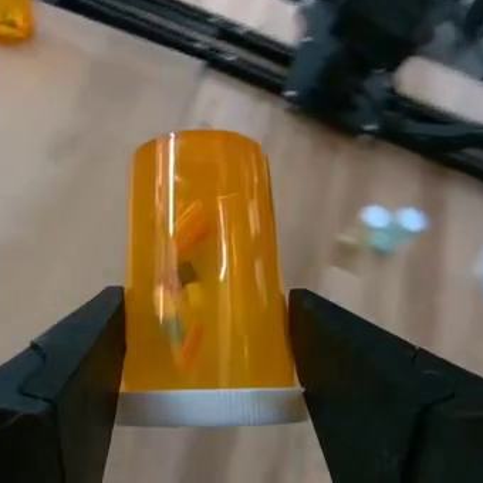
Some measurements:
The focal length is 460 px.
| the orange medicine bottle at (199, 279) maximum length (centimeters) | 6.6 |
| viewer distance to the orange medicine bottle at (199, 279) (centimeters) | 9.8 |
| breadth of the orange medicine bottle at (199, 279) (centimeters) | 3.5 |
